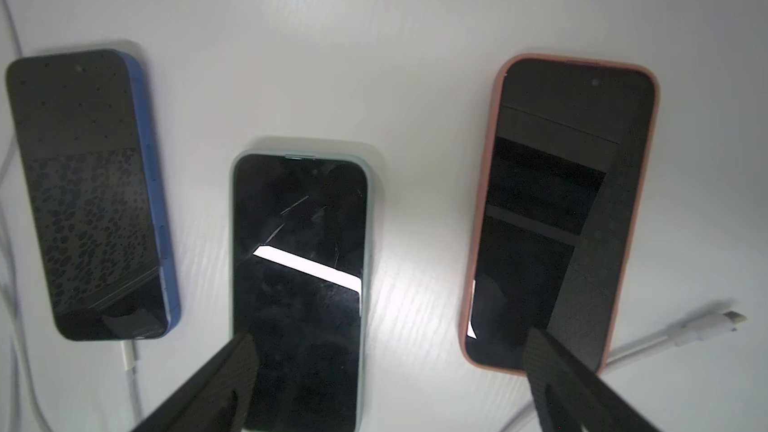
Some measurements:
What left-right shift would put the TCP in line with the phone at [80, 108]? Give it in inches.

Left 6.4 in

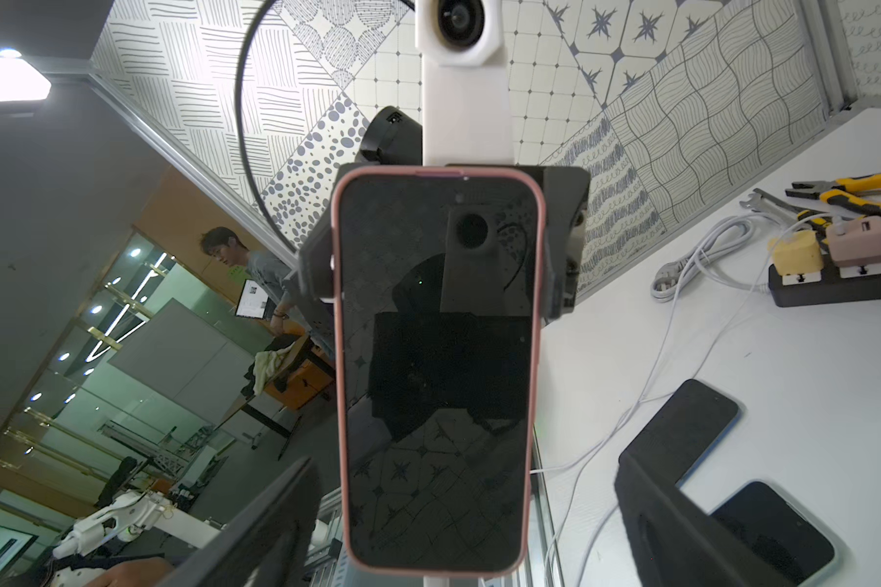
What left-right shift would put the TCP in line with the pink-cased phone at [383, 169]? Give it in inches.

Left 1.1 in

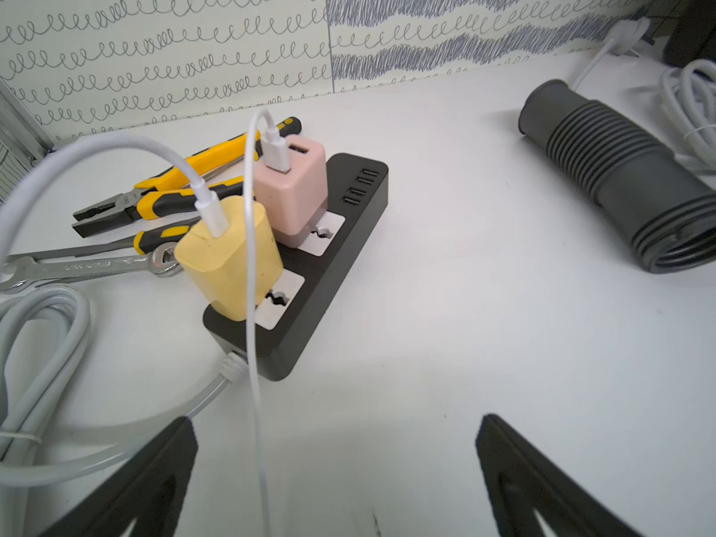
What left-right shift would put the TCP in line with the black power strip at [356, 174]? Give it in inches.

Right 0.5 in

